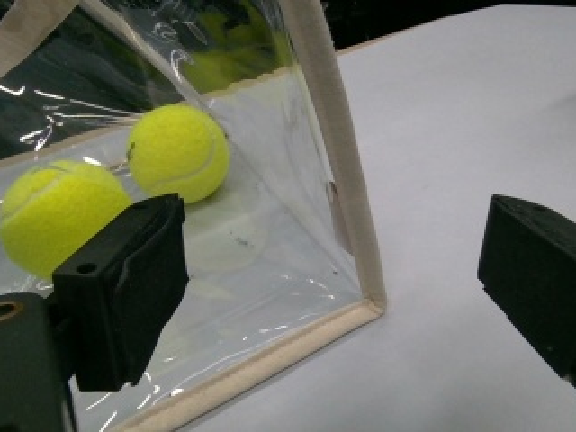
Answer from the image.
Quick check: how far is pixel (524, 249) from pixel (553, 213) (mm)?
13 millimeters.

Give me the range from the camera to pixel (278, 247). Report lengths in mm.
228 millimeters.

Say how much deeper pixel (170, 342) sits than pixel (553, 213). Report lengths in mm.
102 millimeters.

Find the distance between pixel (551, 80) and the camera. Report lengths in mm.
348 millimeters.

